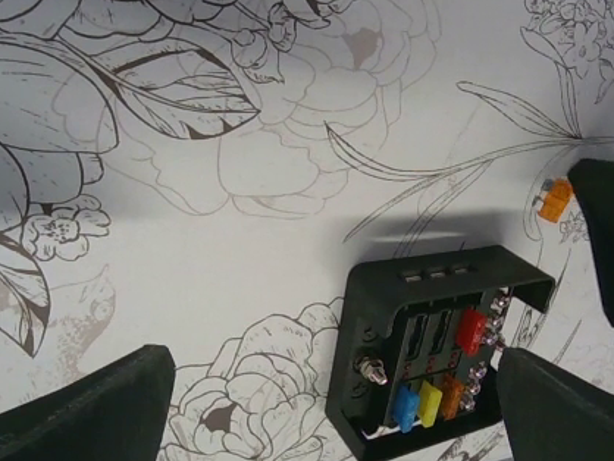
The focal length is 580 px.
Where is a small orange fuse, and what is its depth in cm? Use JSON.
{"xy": [558, 197], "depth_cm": 27.1}
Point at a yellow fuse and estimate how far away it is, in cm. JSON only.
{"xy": [431, 395], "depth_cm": 25.0}
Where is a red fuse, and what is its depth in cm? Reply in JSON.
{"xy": [473, 323], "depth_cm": 24.0}
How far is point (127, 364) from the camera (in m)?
0.125
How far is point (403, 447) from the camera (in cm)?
26.3
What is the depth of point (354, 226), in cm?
22.4
